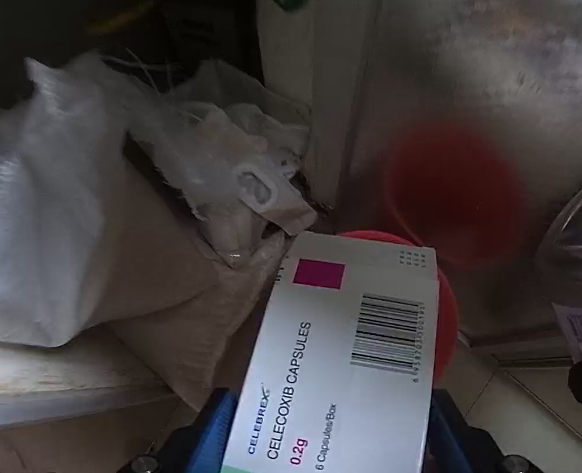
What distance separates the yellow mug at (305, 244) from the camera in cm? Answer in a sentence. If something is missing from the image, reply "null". null
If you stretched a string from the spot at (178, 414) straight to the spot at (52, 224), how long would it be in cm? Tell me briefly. Around 48.0 cm, point to point.
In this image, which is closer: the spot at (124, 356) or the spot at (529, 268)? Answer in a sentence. The spot at (529, 268) sits closer.
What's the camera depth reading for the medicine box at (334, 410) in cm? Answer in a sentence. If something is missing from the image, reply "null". It's 9.2 cm away.
